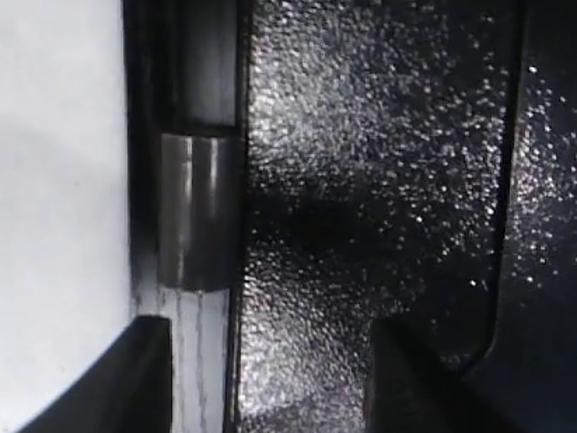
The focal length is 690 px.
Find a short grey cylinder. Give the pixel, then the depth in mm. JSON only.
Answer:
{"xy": [196, 209], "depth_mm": 146}

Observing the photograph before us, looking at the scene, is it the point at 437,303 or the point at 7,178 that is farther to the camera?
the point at 437,303

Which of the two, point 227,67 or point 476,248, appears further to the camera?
point 476,248

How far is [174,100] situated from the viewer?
0.145m

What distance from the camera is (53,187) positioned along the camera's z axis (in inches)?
5.68

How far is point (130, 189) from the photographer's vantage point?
0.486ft

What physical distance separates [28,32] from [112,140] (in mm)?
27

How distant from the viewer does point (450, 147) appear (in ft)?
0.530

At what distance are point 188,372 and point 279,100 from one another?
64 mm

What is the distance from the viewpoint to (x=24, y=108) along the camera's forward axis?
0.457 ft

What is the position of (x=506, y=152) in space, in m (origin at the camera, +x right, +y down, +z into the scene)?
(0.051, -0.015, 0.165)

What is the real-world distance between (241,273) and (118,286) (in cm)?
2.7

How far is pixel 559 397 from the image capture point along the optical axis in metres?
0.184

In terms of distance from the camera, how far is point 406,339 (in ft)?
0.356

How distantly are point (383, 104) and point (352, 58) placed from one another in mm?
13

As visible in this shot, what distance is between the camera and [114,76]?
142 millimetres

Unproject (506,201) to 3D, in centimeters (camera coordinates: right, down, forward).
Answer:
(5.2, -0.4, 16.8)
